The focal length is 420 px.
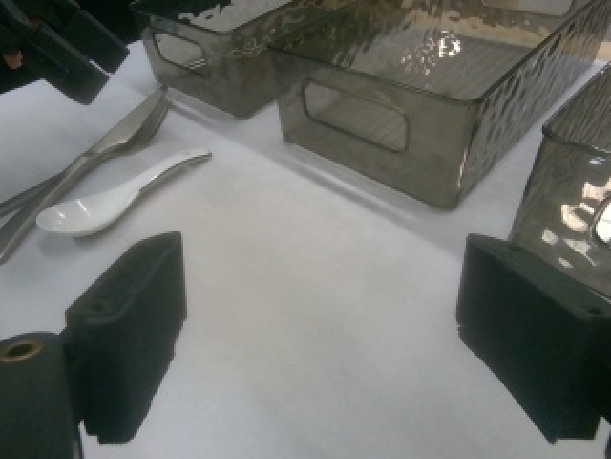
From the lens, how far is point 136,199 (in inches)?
11.78

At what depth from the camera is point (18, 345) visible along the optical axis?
0.203ft

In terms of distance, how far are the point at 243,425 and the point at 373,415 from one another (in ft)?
0.188

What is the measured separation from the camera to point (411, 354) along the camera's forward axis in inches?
7.90

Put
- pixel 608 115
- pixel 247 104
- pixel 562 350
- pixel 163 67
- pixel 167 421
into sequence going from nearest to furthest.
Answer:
pixel 562 350
pixel 167 421
pixel 608 115
pixel 247 104
pixel 163 67

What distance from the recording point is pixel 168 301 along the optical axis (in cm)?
8.7

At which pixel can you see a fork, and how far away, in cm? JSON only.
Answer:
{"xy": [84, 163], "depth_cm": 32.5}

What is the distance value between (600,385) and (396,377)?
12.9 cm

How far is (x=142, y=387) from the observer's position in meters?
0.074

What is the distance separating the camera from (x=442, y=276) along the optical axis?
23.2 cm

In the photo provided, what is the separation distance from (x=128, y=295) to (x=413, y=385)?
15.6 centimetres

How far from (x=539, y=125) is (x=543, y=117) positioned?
1.1 cm

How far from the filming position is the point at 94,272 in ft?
0.831

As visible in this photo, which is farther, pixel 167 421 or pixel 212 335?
pixel 212 335

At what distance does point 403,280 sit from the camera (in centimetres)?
23.2

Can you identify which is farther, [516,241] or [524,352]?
[516,241]

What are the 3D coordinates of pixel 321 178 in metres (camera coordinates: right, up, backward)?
(0.011, 0.036, -0.300)

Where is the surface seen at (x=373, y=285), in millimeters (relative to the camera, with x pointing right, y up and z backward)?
(37, -31, -231)
